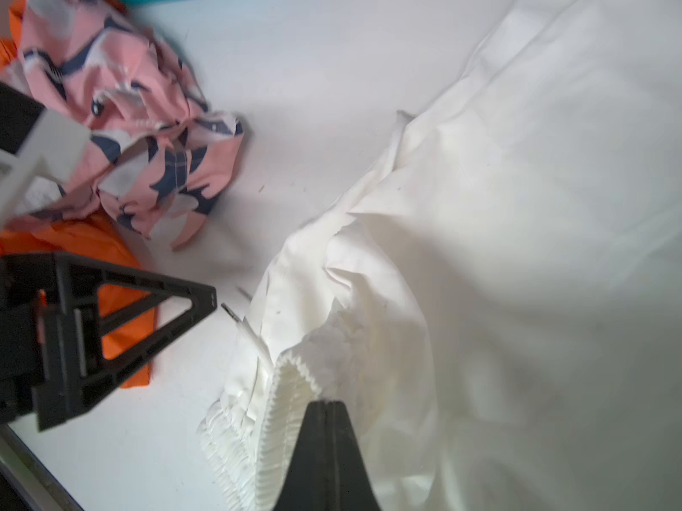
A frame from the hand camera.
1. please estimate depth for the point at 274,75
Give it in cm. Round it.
28
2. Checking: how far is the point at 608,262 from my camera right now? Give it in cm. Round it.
17
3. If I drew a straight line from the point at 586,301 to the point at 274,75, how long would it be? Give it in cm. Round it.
30
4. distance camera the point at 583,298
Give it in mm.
171
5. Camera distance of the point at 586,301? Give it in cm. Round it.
17
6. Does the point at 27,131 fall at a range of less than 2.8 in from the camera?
No.
